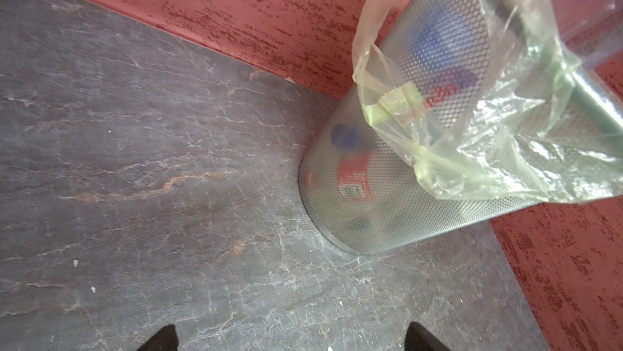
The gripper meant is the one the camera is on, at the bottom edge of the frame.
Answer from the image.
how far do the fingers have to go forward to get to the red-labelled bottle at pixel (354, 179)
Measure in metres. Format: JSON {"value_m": 0.207}
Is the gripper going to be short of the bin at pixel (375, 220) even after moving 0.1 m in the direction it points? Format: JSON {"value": true}
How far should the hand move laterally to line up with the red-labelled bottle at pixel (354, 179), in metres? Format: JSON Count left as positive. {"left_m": -0.082}
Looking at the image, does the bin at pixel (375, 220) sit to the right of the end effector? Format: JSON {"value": true}
